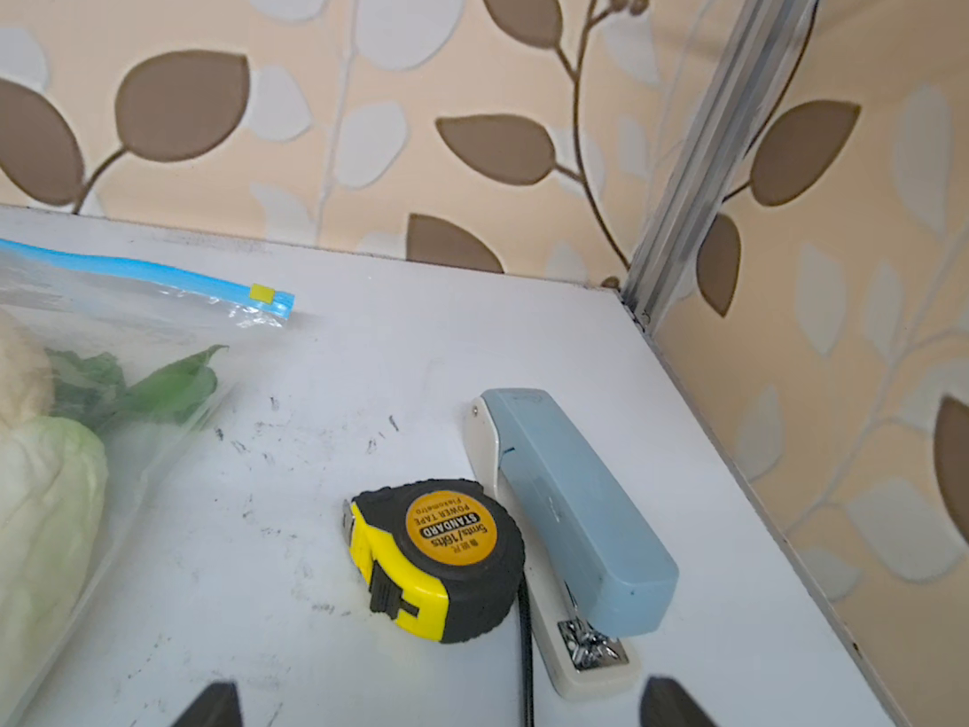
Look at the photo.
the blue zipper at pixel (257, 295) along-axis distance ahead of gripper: 29 cm
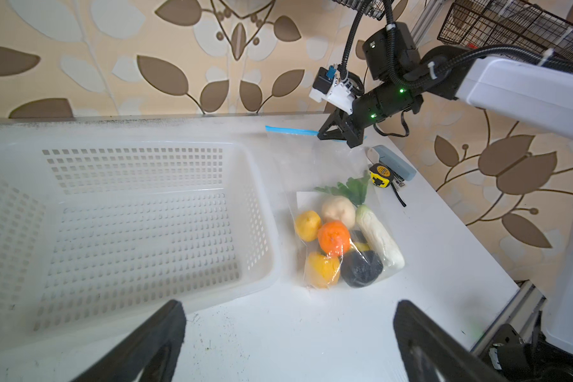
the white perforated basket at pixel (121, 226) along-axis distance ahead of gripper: 24 cm
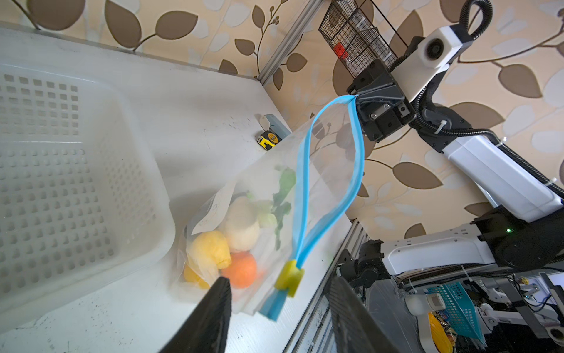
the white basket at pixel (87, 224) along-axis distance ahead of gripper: 16 cm
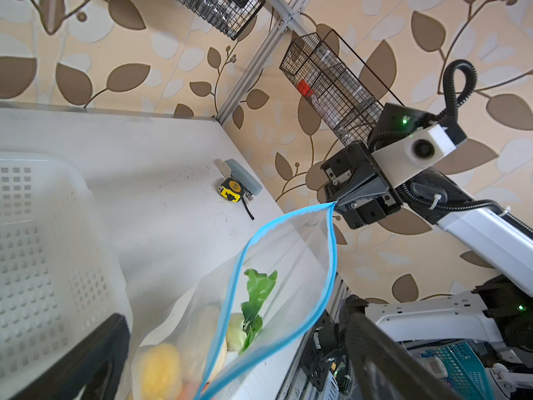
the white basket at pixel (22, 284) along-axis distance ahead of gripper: 16 cm
